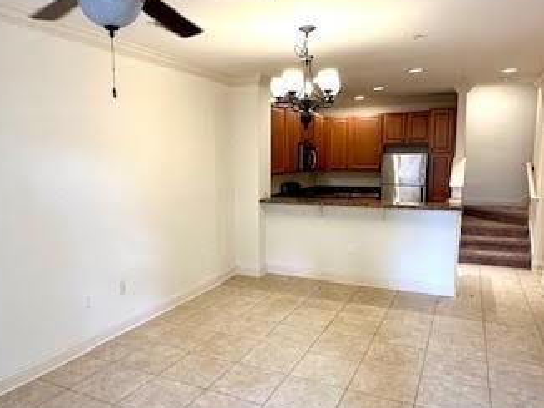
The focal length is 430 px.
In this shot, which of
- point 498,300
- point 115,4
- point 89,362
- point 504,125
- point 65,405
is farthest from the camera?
point 504,125

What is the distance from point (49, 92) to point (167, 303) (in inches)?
90.2

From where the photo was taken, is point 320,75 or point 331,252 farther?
point 331,252

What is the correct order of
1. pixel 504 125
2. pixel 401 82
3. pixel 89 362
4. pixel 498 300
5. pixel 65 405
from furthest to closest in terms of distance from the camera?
1. pixel 504 125
2. pixel 401 82
3. pixel 498 300
4. pixel 89 362
5. pixel 65 405

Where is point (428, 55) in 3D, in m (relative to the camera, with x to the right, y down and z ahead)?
(1.49, -1.43, 4.31)

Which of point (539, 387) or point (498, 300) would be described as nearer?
point (539, 387)

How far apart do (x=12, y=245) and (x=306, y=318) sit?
103 inches

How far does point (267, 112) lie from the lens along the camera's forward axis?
5.41m

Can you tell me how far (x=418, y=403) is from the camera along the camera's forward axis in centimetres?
275

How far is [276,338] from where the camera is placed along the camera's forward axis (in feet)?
12.0

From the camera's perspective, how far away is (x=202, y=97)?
4.69 meters

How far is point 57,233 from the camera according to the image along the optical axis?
3058mm

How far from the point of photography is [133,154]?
3739mm

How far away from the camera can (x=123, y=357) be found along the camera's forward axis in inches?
128

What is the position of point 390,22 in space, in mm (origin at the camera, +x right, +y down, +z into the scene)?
(829, -1297, 3183)

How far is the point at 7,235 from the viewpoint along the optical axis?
272 cm

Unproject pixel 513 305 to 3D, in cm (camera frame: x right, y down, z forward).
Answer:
(241, 103, 449)

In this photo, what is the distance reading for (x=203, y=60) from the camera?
426 cm

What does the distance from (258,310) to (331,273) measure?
1.37 m

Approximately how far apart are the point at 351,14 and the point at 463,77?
331 cm

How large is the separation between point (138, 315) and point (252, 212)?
2.03m

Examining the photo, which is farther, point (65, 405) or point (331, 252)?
point (331, 252)

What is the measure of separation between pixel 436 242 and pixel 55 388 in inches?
155
